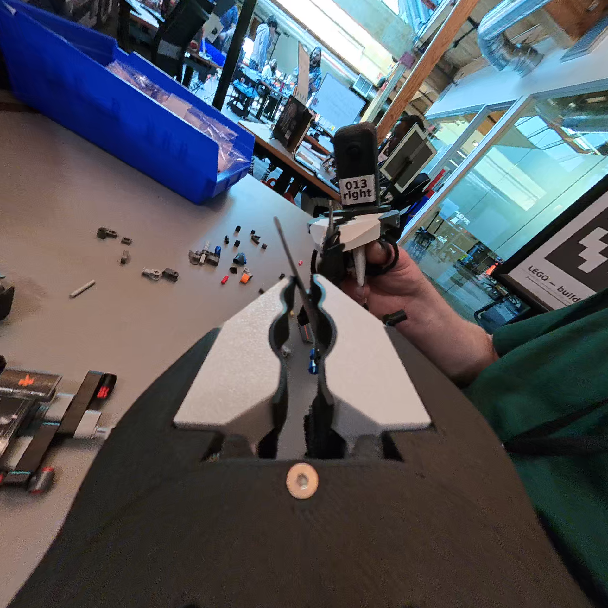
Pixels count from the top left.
camera to the grey table at (x=131, y=315) distance pls
Tell me briefly. -> The depth of the grey table at (x=131, y=315) is 22 cm.
Is the spot at (x=185, y=276) further back in the scene than the blue bin at (x=131, y=125)? Return a boolean. -> False
Depth check: which is nearer the camera, the spot at (x=551, y=72) or the spot at (x=91, y=404)? Answer in a sentence. -> Looking at the spot at (x=551, y=72) and the spot at (x=91, y=404), the camera sits closer to the spot at (x=91, y=404).
How far are the grey table at (x=131, y=315) and the blue bin at (x=131, y=125) from each other? Answer in a sentence. -> The 3D distance between the grey table at (x=131, y=315) and the blue bin at (x=131, y=125) comes to 30 cm.
What's nearer the camera in this picture, the spot at (x=435, y=239) or the spot at (x=28, y=449)? Answer in a sentence. -> Between the spot at (x=435, y=239) and the spot at (x=28, y=449), the one closer to the camera is the spot at (x=28, y=449).
Do you think the spot at (x=313, y=101) or the spot at (x=385, y=294) is closer to the camera? Answer in a sentence. -> In this photo, of the spot at (x=313, y=101) and the spot at (x=385, y=294), the one closer to the camera is the spot at (x=385, y=294).
